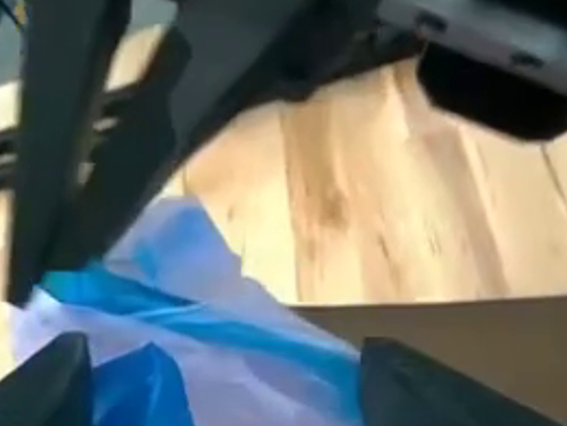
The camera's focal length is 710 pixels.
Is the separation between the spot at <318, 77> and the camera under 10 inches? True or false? true
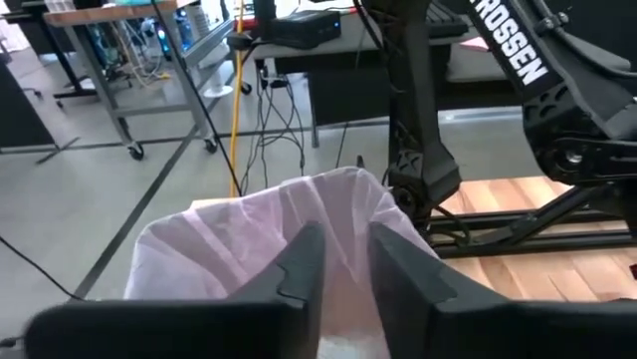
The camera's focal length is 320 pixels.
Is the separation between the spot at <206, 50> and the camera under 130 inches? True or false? true
